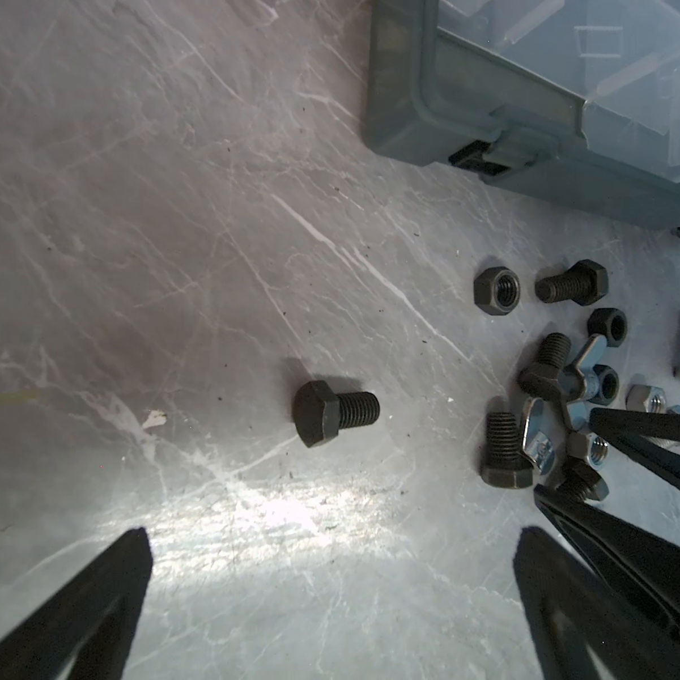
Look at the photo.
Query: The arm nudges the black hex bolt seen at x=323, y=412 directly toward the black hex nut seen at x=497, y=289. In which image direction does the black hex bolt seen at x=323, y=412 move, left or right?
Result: Right.
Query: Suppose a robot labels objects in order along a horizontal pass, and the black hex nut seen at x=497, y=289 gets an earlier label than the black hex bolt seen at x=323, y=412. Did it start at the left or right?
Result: Right.
